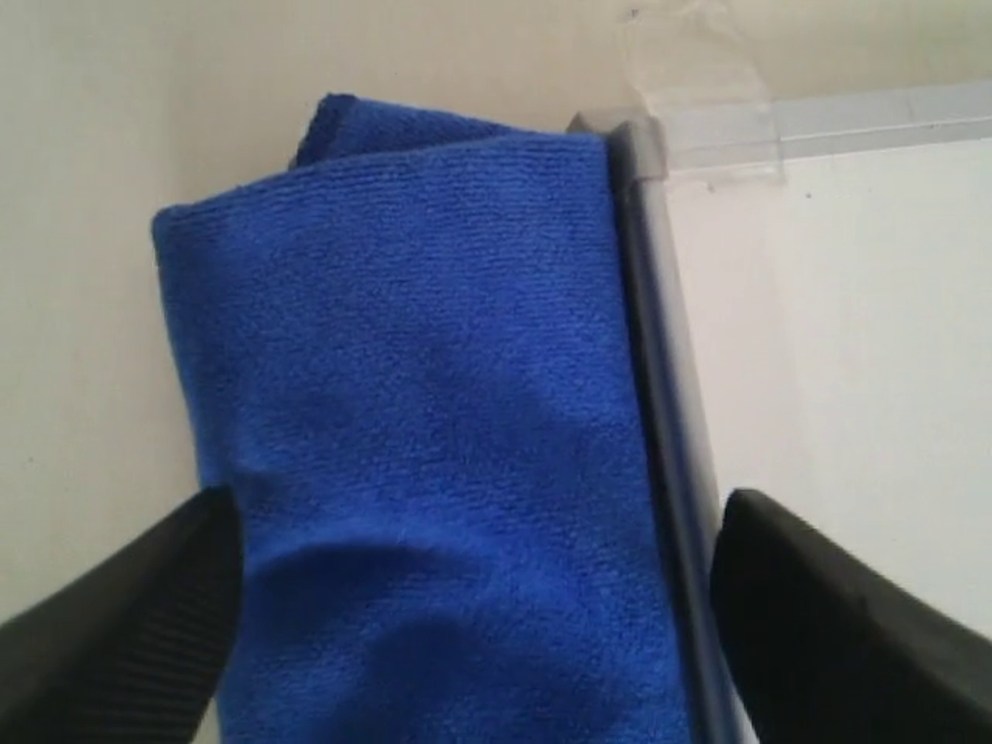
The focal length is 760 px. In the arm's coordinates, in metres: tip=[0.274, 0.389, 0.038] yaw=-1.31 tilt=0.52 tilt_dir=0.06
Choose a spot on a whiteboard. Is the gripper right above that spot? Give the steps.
Whiteboard: at (837, 340)
Spot straight below the gripper: (490, 544)
Gap right in the picture ≈ 0.077 m
Gap up in the picture ≈ 0.040 m
Picture right, in the arm's axes = (cos(yaw), sin(yaw)) = (cos(-1.31), sin(-1.31)) = (0.258, -0.966)
Picture up, in the arm's axes = (-sin(yaw), cos(yaw)) = (0.966, 0.258)
Move = gap right × picture right + gap up × picture up = 0.077 × (0.258, -0.966) + 0.040 × (0.966, 0.258) = (0.059, -0.064) m
Target = tip + move = (0.274, 0.389) + (0.059, -0.064) = (0.333, 0.325) m
Distance to move = √(0.059² + (-0.064)²) = 0.087 m
Lined up (within 0.02 m)? 0.087 ≥ 0.02, so no
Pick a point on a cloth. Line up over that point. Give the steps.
Cloth: at (420, 464)
Spot straight below the gripper: (490, 544)
Gap right in the picture ≈ -0.011 m
Gap up in the picture ≈ 0.012 m
Picture right, in the arm's axes = (cos(yaw), sin(yaw)) = (cos(-1.31), sin(-1.31)) = (0.258, -0.966)
Picture up, in the arm's axes = (-sin(yaw), cos(yaw)) = (0.966, 0.258)
Move = gap right × picture right + gap up × picture up = -0.011 × (0.258, -0.966) + 0.012 × (0.966, 0.258) = (0.009, 0.014) m
Target = tip + move = (0.274, 0.389) + (0.009, 0.014) = (0.283, 0.403) m
Distance to move = √(0.009² + 0.014²) = 0.017 m
Lined up to begin with (within 0.02 m)? 0.017 < 0.02, so yes
